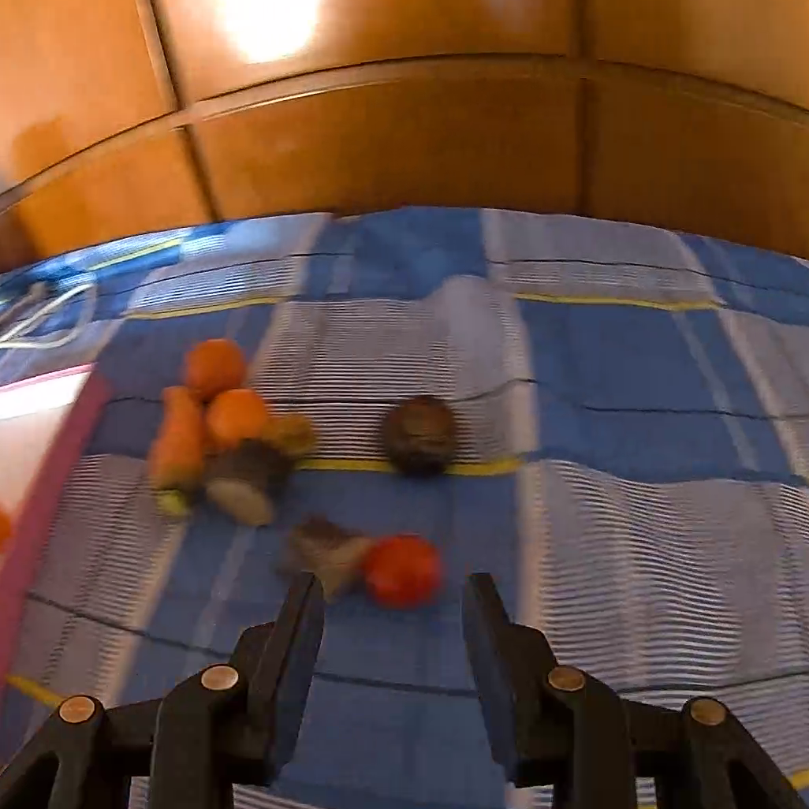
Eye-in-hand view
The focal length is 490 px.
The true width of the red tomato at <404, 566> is 29 millimeters.
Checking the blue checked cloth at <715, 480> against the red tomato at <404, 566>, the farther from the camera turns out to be the blue checked cloth.
